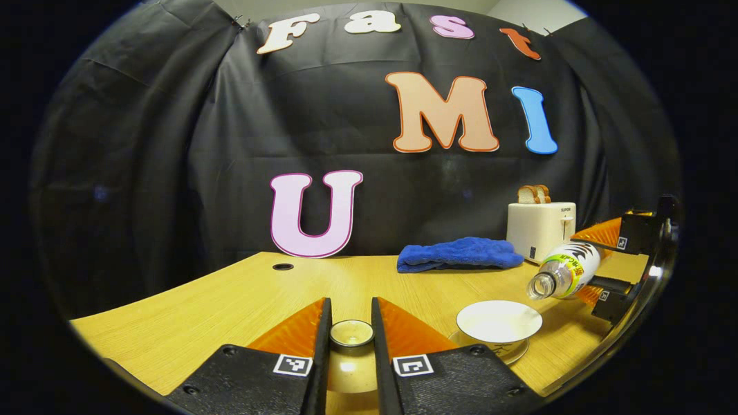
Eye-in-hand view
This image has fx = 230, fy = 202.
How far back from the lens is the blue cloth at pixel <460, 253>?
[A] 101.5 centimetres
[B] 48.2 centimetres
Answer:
[B] 48.2 centimetres
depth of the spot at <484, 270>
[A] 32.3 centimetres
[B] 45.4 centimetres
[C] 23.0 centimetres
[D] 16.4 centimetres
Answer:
[B] 45.4 centimetres
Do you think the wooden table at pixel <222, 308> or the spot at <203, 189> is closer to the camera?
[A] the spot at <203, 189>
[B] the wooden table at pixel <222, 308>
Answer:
[B] the wooden table at pixel <222, 308>
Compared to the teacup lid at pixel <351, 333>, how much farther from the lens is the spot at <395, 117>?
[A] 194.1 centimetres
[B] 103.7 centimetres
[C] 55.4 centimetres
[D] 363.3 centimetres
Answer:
[C] 55.4 centimetres
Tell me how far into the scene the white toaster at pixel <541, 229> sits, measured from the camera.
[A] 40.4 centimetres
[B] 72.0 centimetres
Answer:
[A] 40.4 centimetres
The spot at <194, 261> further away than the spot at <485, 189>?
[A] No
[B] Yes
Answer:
[A] No
